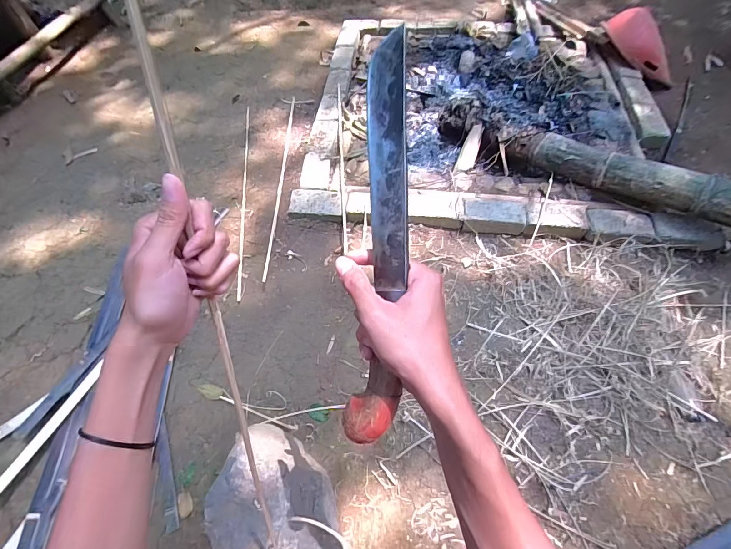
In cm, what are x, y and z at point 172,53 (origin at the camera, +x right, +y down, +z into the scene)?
(-113.7, -129.8, 212.8)

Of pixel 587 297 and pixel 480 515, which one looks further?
pixel 587 297

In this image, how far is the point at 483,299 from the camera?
115.8 centimetres

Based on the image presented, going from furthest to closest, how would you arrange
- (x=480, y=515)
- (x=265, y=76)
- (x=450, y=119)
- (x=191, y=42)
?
(x=191, y=42)
(x=265, y=76)
(x=450, y=119)
(x=480, y=515)

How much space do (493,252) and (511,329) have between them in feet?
0.93

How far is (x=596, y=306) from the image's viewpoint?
1040 mm

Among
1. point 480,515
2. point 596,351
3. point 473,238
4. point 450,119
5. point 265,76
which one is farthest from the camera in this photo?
point 265,76

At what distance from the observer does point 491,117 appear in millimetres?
1435

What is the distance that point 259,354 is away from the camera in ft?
3.46

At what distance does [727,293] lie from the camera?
114.8 centimetres

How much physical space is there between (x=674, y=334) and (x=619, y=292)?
17.5 centimetres

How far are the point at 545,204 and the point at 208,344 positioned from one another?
47.54 inches

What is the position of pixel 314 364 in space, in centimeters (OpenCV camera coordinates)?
(-14.9, 26.2, 105.0)

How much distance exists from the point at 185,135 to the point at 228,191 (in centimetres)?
50.3

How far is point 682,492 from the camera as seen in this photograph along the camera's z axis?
0.84 metres

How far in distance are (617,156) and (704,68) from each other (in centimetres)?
121.3

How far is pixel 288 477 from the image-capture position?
70.9cm

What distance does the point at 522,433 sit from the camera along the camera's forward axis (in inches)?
36.58

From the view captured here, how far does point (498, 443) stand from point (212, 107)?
1915 mm

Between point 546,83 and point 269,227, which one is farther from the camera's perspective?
point 546,83

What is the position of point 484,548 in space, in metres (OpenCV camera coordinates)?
(0.088, 0.202, 0.267)

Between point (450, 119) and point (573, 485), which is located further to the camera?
point (450, 119)

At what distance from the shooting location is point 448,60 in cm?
184.7
